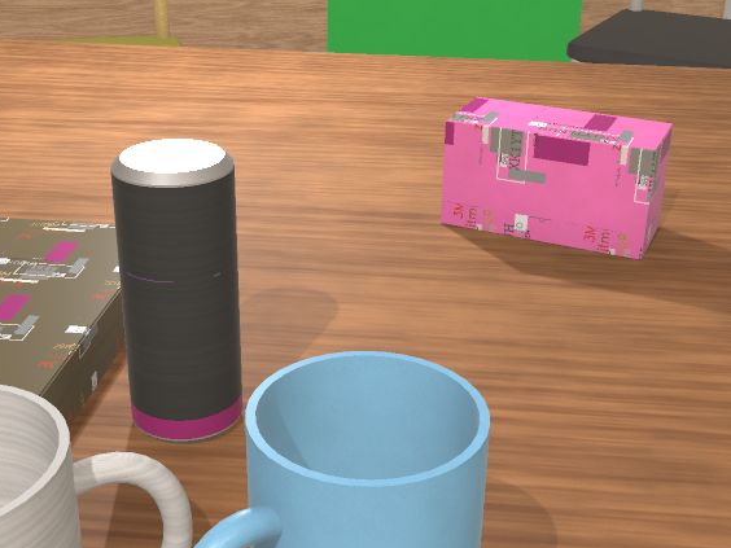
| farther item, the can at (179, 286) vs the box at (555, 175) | The box. |
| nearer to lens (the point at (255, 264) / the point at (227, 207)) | The point at (227, 207). |
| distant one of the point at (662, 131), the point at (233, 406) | The point at (662, 131). |
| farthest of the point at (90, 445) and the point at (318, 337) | The point at (318, 337). |
